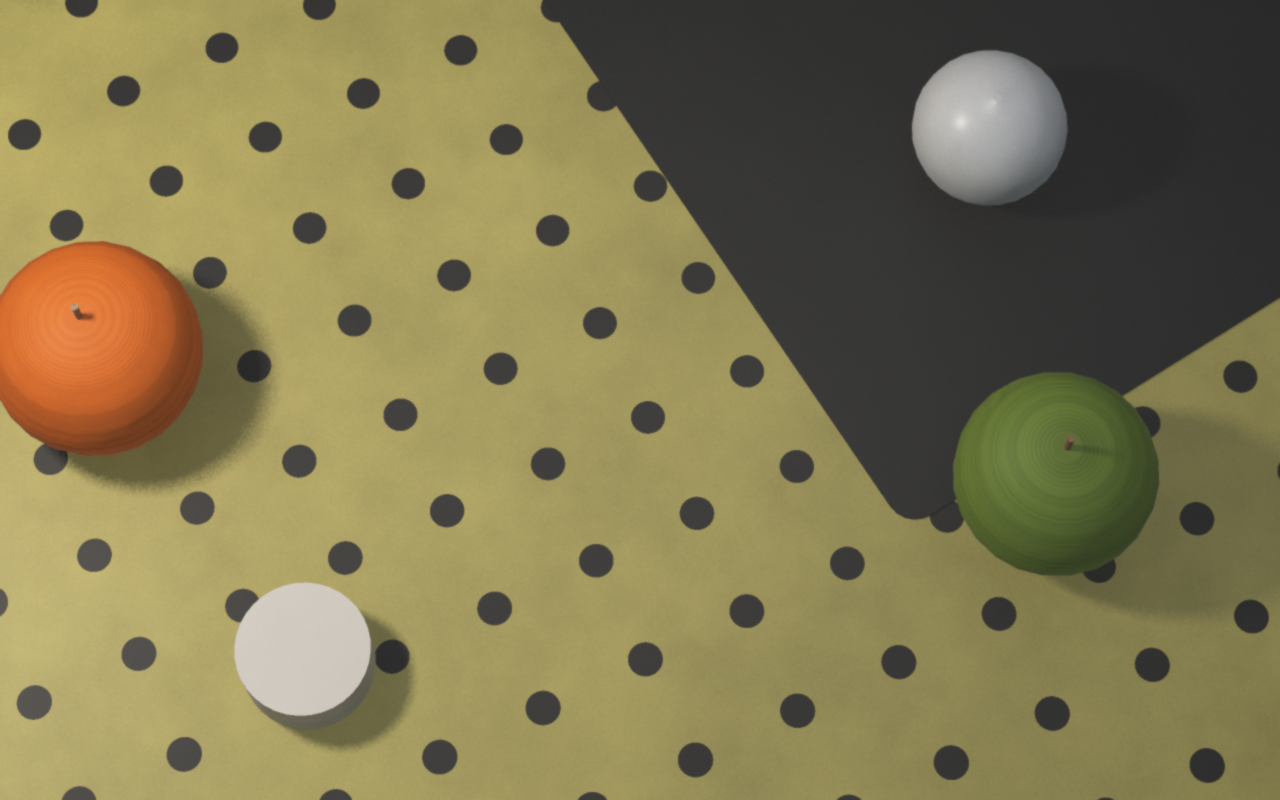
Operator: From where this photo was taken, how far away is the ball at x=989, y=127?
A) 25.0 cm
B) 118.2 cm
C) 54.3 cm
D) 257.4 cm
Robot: B) 118.2 cm
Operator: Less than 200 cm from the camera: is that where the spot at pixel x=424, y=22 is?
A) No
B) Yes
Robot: B) Yes
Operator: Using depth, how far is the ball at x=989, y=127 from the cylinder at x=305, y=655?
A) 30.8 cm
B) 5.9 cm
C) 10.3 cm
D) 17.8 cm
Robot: A) 30.8 cm
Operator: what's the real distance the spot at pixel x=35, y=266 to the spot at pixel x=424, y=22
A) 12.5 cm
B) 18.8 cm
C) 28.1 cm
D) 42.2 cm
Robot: B) 18.8 cm
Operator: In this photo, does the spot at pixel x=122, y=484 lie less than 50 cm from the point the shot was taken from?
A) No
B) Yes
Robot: A) No
